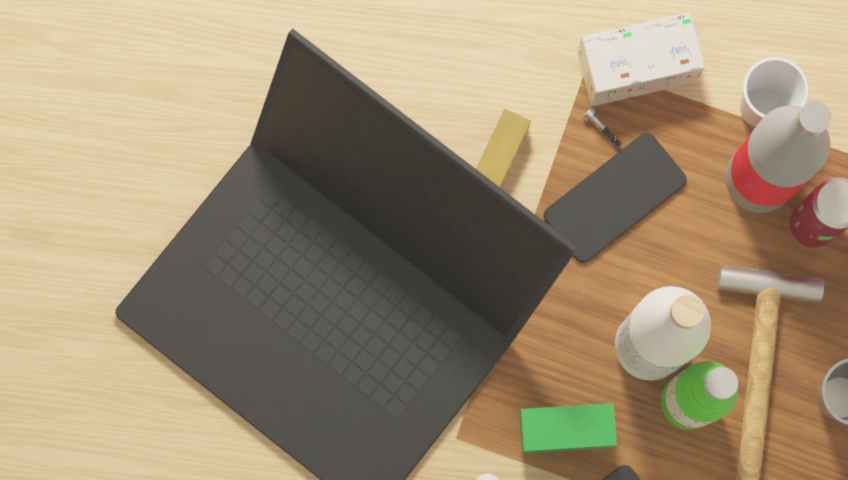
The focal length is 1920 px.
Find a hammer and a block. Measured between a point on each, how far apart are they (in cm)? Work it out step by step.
Hammer: pixel (762, 349), depth ≈ 203.5 cm
Block: pixel (567, 428), depth ≈ 199.6 cm
Difference in the image plane ≈ 22.4 cm
Depth difference = 203.5 − 199.6 = 3.9 cm
Distance = √(difference in the image plane² + depth difference²) = √(22.4² + 3.9²) = 22.7 cm
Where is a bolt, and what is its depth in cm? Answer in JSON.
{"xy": [601, 126], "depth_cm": 208.8}
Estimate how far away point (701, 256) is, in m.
2.076
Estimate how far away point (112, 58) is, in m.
2.112
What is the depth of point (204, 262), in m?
2.063
